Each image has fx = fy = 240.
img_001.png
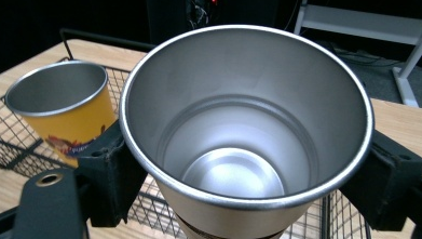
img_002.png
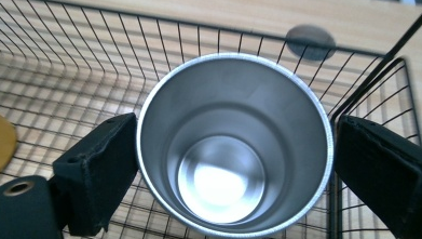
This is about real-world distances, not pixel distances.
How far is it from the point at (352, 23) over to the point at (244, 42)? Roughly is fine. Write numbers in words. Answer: twelve centimetres
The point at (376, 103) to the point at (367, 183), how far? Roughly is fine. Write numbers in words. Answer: sixteen centimetres
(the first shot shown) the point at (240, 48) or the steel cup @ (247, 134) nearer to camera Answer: the point at (240, 48)
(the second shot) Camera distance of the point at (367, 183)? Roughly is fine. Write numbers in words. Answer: seven centimetres
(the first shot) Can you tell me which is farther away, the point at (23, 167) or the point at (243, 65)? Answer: the point at (23, 167)
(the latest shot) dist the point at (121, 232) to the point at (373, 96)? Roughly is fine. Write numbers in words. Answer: twenty-three centimetres
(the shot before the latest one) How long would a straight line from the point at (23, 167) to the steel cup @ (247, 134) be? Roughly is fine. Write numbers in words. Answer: thirty-one centimetres
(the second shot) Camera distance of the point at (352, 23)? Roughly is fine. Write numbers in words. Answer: twenty-four centimetres
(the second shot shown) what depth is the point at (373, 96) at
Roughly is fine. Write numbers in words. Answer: twenty centimetres
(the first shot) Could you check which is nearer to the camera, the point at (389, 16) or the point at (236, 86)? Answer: the point at (236, 86)
